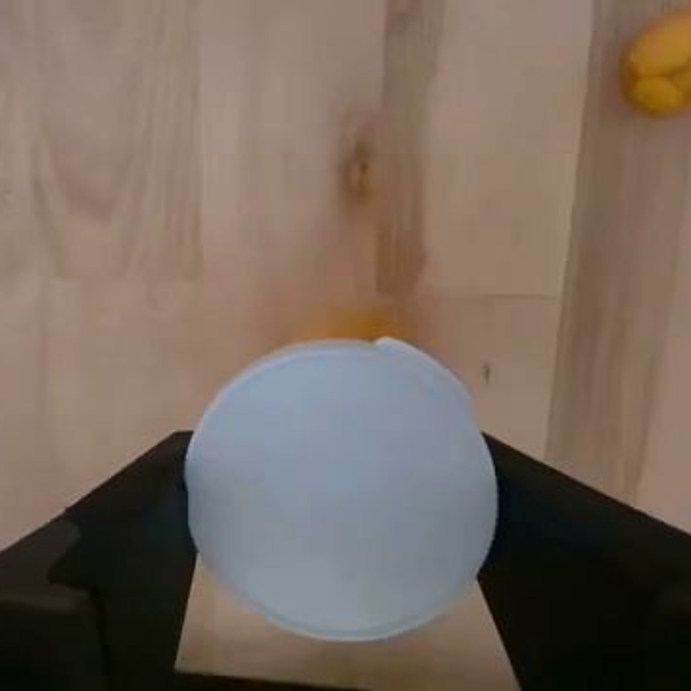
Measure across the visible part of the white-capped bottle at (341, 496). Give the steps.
Real span: about 4.5 cm
Edge pixels: (325, 338), (357, 640)
Apparent span = sqrt((357 - 325)^2 + (640 - 338)^2) = 304 px
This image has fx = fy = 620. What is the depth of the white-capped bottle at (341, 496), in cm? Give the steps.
Depth = focal length * real span / apparent span = 620 * 4.5 / 304 = 9.2 cm
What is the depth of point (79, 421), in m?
0.19
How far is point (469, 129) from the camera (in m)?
0.15
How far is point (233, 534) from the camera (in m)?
0.09
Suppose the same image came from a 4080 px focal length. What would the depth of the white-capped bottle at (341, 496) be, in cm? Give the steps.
Depth = focal length * real span / apparent span = 4080 * 4.5 / 304 = 60.4 cm
